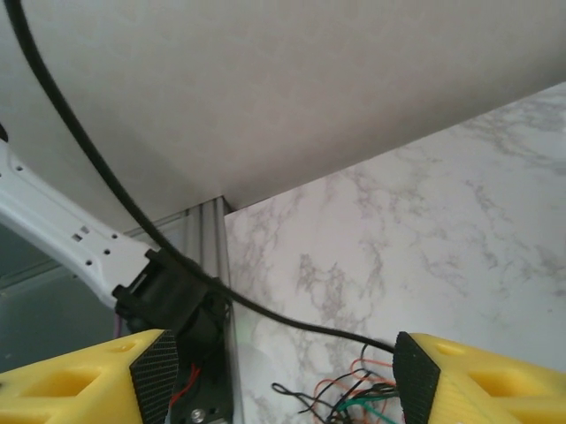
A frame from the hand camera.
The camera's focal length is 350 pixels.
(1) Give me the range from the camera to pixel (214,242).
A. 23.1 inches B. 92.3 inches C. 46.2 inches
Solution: A
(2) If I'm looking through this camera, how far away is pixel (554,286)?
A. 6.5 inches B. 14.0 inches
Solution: B
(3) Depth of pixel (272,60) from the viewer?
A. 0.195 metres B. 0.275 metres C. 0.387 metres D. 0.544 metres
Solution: D
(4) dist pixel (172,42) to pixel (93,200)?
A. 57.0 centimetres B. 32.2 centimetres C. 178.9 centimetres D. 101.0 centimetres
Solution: B
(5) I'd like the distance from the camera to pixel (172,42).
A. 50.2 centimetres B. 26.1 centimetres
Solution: A
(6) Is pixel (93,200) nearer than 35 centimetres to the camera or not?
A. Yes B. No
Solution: B
